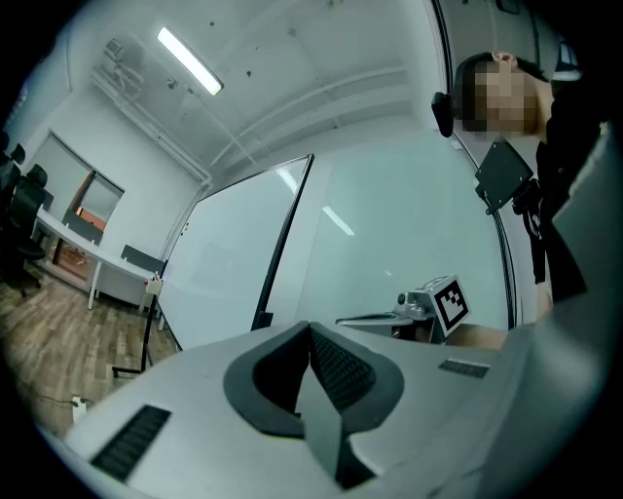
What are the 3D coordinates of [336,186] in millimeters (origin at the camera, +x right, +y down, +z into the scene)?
(194, -443, 1016)

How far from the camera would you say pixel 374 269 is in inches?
24.48

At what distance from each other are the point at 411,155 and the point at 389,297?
975 millimetres

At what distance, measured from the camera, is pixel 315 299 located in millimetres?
682

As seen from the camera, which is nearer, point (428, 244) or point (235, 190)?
point (428, 244)

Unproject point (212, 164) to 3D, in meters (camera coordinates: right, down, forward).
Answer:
(-1.821, -1.570, 2.261)

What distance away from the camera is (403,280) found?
53.3 cm

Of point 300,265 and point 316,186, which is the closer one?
point 300,265

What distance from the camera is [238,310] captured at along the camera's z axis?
0.441 m

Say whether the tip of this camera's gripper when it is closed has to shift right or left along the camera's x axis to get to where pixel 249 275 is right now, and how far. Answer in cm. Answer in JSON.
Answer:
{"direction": "left", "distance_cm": 21.5}

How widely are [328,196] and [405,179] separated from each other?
50.8 centimetres

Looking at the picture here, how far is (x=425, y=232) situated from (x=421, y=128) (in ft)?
4.688

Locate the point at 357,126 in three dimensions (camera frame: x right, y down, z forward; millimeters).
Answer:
(628, -1585, 1552)

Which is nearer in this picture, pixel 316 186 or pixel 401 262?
pixel 401 262

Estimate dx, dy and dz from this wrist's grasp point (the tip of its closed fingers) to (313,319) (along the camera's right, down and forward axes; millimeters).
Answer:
(12, 278, 531)

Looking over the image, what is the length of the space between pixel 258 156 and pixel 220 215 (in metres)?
2.485

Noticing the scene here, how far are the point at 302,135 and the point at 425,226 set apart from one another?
7.679 feet

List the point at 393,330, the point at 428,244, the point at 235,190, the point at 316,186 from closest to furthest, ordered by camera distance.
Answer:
the point at 393,330 → the point at 428,244 → the point at 235,190 → the point at 316,186

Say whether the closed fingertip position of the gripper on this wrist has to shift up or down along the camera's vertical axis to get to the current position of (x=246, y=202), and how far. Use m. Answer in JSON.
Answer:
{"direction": "up", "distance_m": 0.281}

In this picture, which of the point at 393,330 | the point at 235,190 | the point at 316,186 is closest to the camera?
the point at 393,330

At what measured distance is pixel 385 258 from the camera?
61.2 cm

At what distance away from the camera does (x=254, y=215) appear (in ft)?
2.007

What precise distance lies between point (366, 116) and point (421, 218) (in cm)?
193.7

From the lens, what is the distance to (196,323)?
0.508 meters

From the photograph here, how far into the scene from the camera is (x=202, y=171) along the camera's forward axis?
229.3 cm

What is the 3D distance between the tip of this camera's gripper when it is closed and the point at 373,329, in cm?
11.4

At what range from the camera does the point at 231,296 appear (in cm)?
48.1
